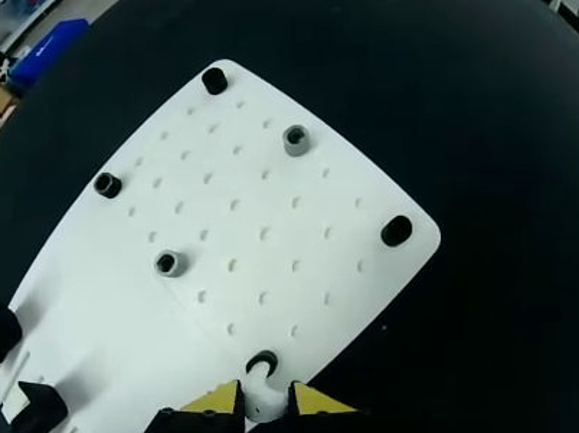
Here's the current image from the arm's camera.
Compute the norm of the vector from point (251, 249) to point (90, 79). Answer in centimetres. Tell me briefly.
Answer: roughly 19.8 centimetres
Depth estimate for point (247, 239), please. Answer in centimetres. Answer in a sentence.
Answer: I'd say 13.4 centimetres.
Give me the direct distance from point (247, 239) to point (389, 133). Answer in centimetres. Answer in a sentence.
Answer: I get 9.2 centimetres.
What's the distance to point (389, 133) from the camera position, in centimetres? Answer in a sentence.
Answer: I'd say 15.1 centimetres.
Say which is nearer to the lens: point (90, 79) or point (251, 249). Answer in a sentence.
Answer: Point (251, 249) is nearer the lens.
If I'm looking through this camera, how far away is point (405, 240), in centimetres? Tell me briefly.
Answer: Approximately 12.9 centimetres.
